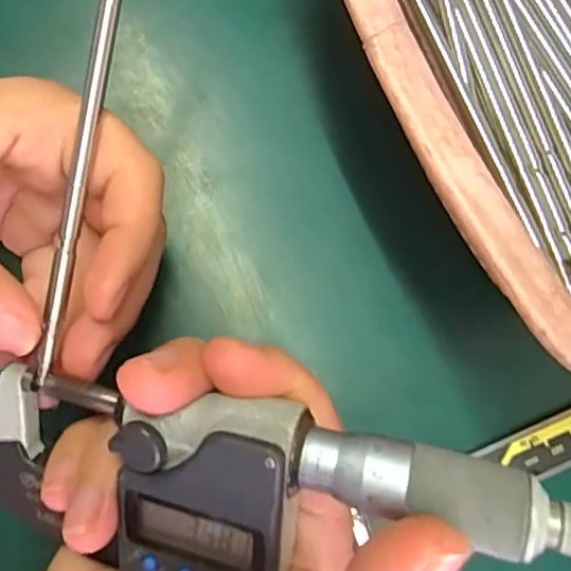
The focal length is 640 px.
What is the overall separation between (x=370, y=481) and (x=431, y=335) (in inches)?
4.43

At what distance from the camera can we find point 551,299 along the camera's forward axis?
0.171 m

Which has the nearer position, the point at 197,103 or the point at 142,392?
the point at 142,392

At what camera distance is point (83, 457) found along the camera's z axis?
0.169 m

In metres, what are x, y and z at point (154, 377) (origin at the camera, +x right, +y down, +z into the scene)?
(-0.031, 0.021, 0.151)

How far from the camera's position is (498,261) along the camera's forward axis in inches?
6.80

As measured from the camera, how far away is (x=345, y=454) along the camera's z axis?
150 millimetres

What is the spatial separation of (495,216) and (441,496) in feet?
0.239

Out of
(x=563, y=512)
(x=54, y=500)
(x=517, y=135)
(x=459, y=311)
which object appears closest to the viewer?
(x=563, y=512)

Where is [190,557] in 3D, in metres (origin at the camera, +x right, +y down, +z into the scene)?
(-0.023, 0.064, 0.163)

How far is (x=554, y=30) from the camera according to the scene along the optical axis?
0.234 m

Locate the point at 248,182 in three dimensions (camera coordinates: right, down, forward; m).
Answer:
(-0.015, -0.043, 0.259)

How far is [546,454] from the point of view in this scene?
235 millimetres

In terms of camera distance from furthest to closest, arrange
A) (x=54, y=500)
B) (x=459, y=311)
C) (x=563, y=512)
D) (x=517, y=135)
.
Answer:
(x=459, y=311) → (x=517, y=135) → (x=54, y=500) → (x=563, y=512)

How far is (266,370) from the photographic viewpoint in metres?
0.157

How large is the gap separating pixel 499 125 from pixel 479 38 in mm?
35

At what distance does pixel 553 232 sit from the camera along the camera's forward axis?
0.215m

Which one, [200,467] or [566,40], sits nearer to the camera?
[200,467]

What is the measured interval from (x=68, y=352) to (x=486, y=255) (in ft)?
0.381

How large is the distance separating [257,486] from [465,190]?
0.092 meters

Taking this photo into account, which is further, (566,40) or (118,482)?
(566,40)

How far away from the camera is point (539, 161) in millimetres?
219

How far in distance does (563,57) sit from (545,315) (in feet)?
0.376
